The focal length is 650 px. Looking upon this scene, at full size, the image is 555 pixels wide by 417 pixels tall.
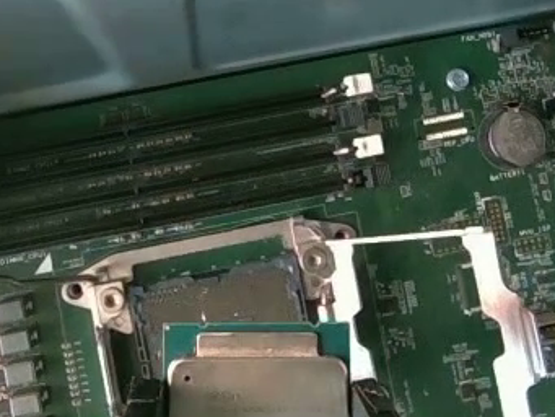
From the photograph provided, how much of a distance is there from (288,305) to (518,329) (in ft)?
0.25

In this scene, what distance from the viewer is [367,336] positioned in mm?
231

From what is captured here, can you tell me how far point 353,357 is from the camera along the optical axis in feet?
0.71

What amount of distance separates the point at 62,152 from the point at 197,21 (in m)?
0.09

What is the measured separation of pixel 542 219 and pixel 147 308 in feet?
0.47

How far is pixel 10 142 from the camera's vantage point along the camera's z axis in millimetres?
216

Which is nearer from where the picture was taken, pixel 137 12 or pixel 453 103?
pixel 137 12

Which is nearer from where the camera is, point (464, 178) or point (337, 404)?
point (337, 404)

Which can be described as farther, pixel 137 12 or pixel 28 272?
pixel 28 272

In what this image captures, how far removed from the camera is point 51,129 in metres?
0.22

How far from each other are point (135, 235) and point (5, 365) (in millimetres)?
60

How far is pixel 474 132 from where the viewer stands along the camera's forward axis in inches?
9.19

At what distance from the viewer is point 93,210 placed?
219mm

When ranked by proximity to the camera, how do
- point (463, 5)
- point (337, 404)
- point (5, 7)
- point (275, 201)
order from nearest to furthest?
point (5, 7) → point (337, 404) → point (463, 5) → point (275, 201)

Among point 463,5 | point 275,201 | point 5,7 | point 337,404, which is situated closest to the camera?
point 5,7

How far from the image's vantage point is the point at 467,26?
22.9cm

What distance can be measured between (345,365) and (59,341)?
0.11m

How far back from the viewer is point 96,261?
0.22 metres

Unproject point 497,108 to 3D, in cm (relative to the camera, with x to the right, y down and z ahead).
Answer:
(7.6, -3.5, 22.9)

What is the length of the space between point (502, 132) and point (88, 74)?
0.14m

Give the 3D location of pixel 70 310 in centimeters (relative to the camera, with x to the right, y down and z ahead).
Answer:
(-7.1, 3.5, 22.0)

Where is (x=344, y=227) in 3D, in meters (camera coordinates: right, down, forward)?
(0.023, 0.006, 0.226)

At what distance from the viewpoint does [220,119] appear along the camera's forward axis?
0.726ft
